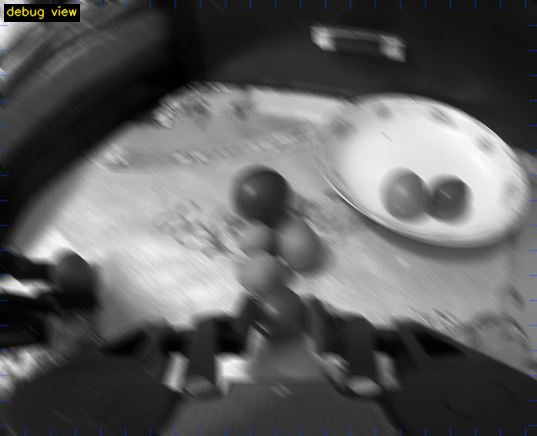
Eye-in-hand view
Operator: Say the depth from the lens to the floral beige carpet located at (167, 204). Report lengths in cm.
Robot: Approximately 24.4 centimeters
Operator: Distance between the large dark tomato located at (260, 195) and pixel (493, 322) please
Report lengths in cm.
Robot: Approximately 18.1 centimeters
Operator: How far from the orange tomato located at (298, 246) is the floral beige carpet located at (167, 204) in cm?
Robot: Approximately 13.7 centimeters
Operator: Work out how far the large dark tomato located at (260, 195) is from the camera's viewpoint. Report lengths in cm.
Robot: Approximately 19.0 centimeters
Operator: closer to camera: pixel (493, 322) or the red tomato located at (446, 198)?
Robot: Pixel (493, 322)
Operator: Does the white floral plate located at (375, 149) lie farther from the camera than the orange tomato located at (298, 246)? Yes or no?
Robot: Yes
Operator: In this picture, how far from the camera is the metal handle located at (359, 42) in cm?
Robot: Approximately 23.0 centimeters
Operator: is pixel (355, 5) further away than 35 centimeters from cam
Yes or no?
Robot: No
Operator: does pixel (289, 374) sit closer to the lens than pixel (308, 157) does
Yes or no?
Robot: Yes
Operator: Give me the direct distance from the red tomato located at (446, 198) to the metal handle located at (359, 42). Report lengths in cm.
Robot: Approximately 17.7 centimeters
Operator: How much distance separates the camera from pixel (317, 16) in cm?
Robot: Approximately 24.3 centimeters
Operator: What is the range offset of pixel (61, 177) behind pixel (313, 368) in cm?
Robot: Approximately 13.7 centimeters
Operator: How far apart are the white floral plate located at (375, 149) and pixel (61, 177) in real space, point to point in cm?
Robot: Approximately 35.8 centimeters
